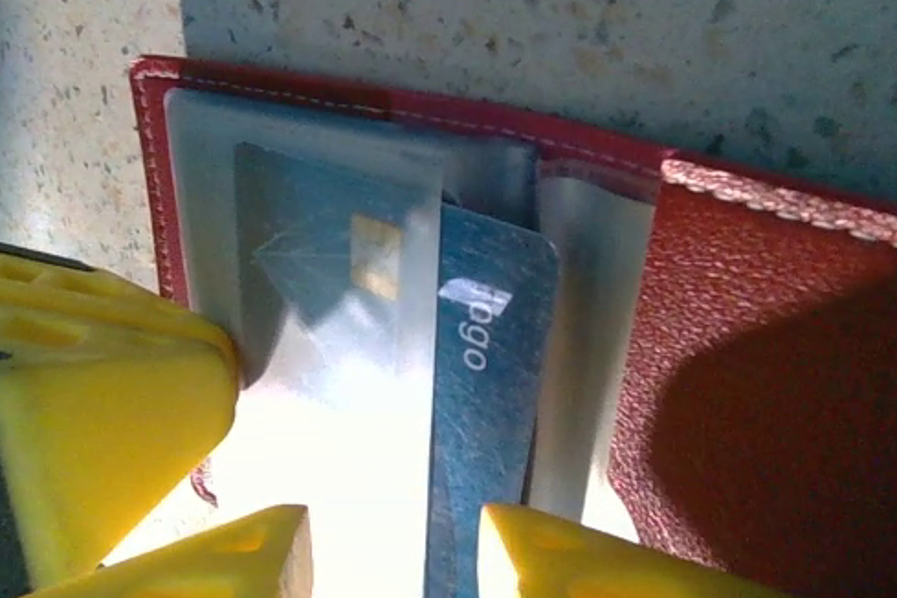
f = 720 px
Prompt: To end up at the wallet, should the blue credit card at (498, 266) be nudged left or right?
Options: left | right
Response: right

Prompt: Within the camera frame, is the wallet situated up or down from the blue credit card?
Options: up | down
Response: down

